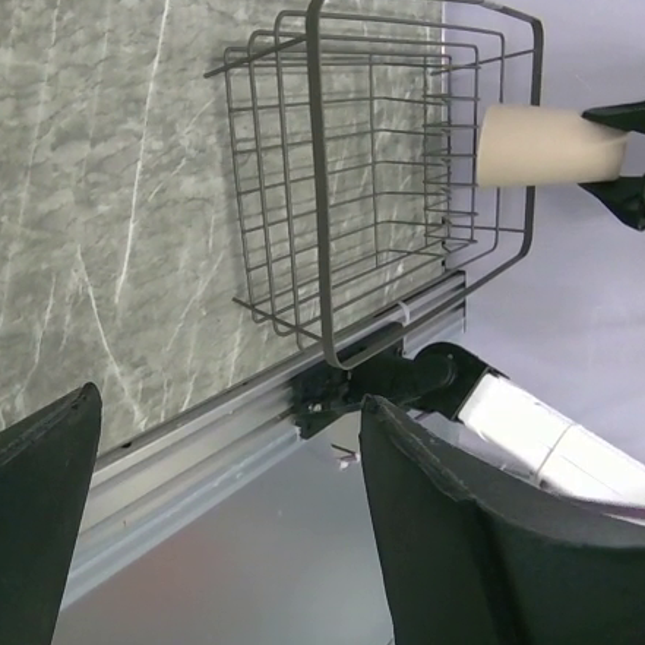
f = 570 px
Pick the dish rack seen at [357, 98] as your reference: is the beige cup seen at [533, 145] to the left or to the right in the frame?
Right.
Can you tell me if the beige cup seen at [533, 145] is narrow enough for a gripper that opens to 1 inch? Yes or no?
No.
